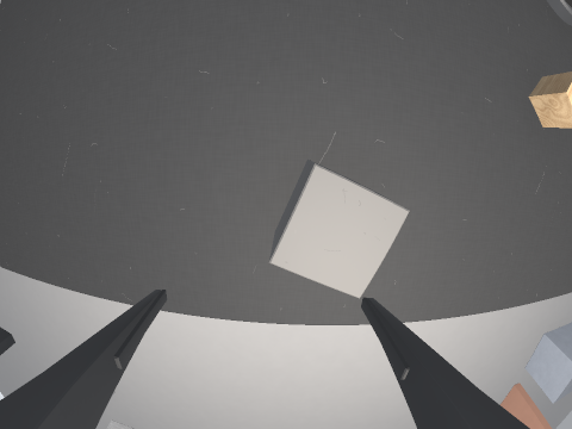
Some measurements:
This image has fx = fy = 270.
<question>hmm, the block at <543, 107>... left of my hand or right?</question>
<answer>right</answer>
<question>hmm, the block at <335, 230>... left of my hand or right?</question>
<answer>right</answer>
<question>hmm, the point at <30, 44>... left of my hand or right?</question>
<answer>left</answer>
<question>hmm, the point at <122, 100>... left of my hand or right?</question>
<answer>left</answer>
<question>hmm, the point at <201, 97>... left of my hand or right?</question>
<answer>left</answer>
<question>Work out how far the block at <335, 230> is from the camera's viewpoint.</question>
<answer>11.6 centimetres</answer>
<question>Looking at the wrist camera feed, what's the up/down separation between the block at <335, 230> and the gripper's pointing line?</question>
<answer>1.8 centimetres up</answer>
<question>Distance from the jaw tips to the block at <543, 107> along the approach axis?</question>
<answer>5.1 centimetres</answer>
